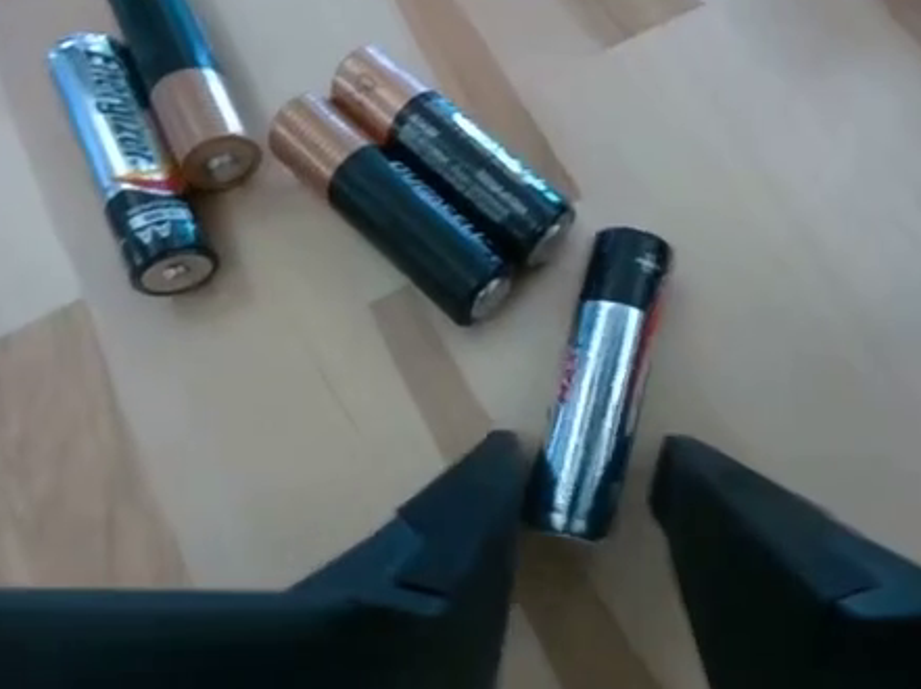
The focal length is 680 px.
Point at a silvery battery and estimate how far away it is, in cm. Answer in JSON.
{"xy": [596, 383], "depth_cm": 9.3}
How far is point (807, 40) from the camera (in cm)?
11.4
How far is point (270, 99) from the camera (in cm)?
11.0
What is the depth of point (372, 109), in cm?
10.1
